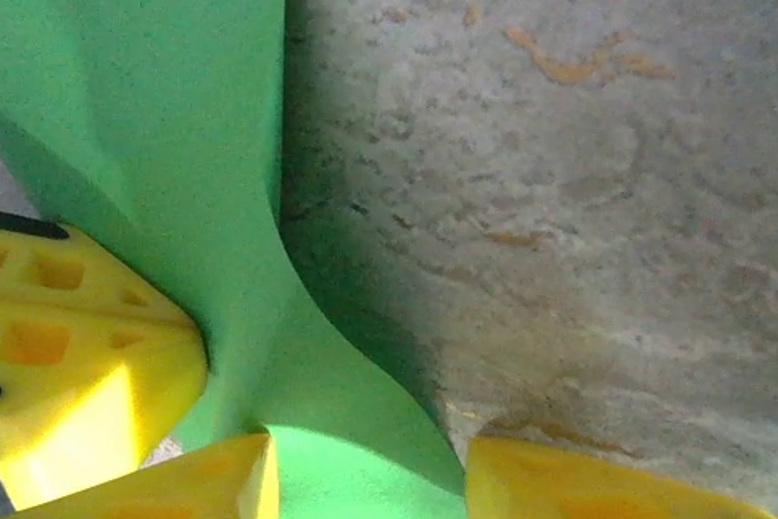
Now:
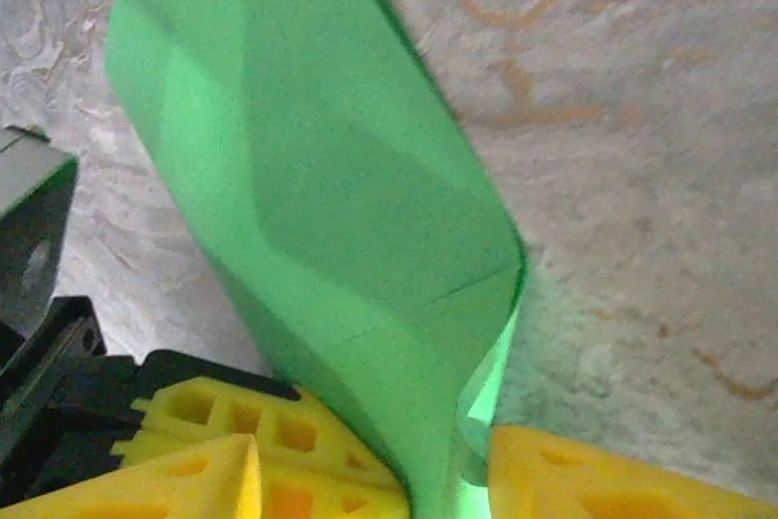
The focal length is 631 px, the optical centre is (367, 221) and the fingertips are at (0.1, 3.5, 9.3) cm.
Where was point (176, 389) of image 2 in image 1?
out of view
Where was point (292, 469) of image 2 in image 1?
[43, 308]
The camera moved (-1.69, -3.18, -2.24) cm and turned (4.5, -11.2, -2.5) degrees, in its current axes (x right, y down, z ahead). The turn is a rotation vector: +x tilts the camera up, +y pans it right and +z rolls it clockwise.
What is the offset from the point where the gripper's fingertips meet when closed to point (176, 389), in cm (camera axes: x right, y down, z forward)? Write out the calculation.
Match in image 1: out of view, so can't triangulate
Depth by eye ≈ 14.7 cm
Right of the camera = (x - centre x) * depth / focal length = (176 - 367) * 14.7 / 631 = -4.4 cm
Down from the camera = (y - centre y) * depth / focal length = (389 - 221) * 14.7 / 631 = 3.9 cm
From the fingertips = (right, down, depth) - fingertips = (-4.4, 3.9, 14.7) - (0.1, 3.5, 9.3) = (-4.5, 0.4, 5.4) cm
If I closed now, would that point be between the fingertips? no
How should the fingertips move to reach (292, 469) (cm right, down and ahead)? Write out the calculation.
Match in image 1: (43, 308)
Lens distortion: small
Corrected for the turn = (43, 308) rotated by (-4.5, 11.2, 2.5) degrees = (179, 340)
Disparity in y = 340 - 469 = -129 px
Pixels from centre = 340 - 221 = 119 px
Depth = (focal length * move down - pixels from centre * move ahead) / disparity = (631 * (-3.18) - 119 * (-2.24)) / (-129) = (-2006.58 - (-266.56)) / (-129) = -1740.02 / (-129) = 13.5 cm
Right of the camera = (x - centre x) * depth / focal length = (292 - 367) * 13.5 / 631 = -1.6 cm
Down from the camera = (y - centre y) * depth / focal length = (469 - 221) * 13.5 / 631 = 5.3 cm
From the fingertips = (right, down, depth) - fingertips = (-1.6, 5.3, 13.5) - (0.1, 3.5, 9.3) = (-1.7, 1.8, 4.2) cm
If I closed now, would that point be between the fingertips? no
